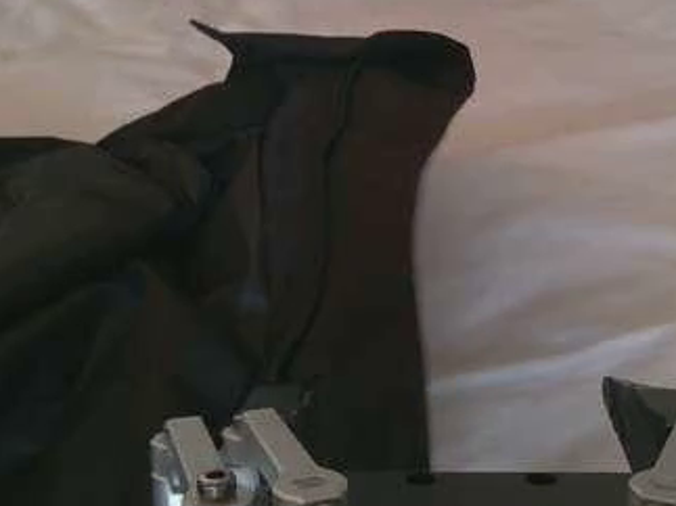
i need the depth for the jacket at (15, 312)
Tell me briefly.
Answer:
It's 30.7 centimetres away.
Which sits closer to the camera, point (187, 47) or point (24, 498), in this frame? Tell me briefly.
Answer:
Point (24, 498) sits closer.
For this image, determine the depth of point (231, 134). Tell me briefly.
Answer:
The camera is 42.9 centimetres from point (231, 134).
Compared with point (371, 9), is point (134, 425) closer to the camera? Answer yes or no.
Answer:
yes
Give me the difference in range between point (101, 28) and point (494, 95), the first being farther. Tell me briefly.
Answer:
Point (101, 28) sits 25.4 centimetres further back.
Work out how far the jacket at (15, 312) is from point (371, 9). Tell me briefly.
Answer:
They're about 53.2 centimetres apart.
Between point (494, 95) and point (134, 425), how far is it? Tell me briefly.
Answer:
Best guess: 35.7 centimetres.
Judging from the image, how far is point (231, 134) from point (24, 498)? Tell me briefly.
Answer:
Around 21.4 centimetres, point to point.
